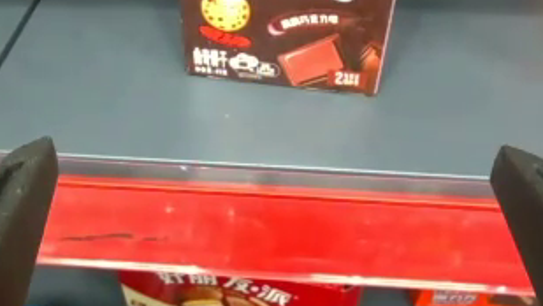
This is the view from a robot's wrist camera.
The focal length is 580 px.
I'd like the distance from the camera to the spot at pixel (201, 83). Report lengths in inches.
Seen from the camera, the spot at pixel (201, 83) lies at a depth of 10.8 in.
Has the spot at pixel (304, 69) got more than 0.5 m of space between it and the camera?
no
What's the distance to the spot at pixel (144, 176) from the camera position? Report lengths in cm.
The z-distance from the camera to the spot at pixel (144, 176) is 23.8 cm.
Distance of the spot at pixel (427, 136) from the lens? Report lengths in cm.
From the viewpoint of this photo, the spot at pixel (427, 136) is 24.9 cm away.
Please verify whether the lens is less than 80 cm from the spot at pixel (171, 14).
yes
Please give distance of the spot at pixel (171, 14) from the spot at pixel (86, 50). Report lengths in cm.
As the crow flies, the spot at pixel (171, 14) to the spot at pixel (86, 50) is 5.2 cm.
